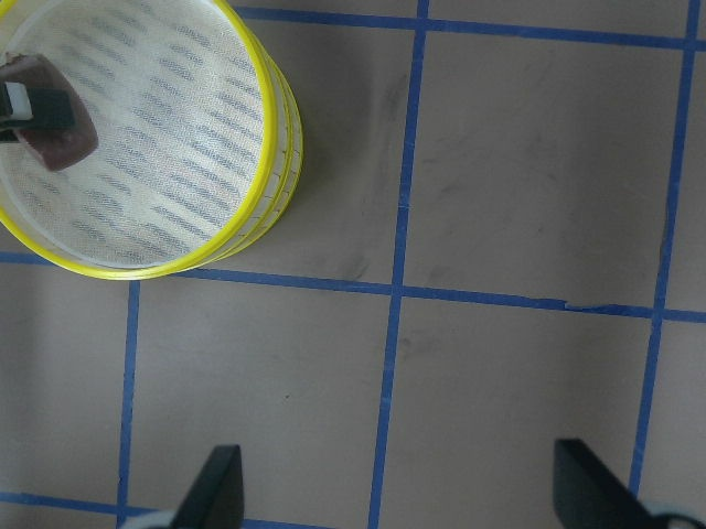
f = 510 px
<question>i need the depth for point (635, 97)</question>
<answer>449 mm</answer>
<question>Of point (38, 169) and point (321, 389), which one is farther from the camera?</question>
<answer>point (321, 389)</answer>
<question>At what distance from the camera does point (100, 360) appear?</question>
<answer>484 mm</answer>
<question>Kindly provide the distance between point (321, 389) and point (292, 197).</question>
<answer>181 mm</answer>
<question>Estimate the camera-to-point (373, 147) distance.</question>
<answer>460 mm</answer>
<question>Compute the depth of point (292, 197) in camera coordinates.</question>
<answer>466 mm</answer>
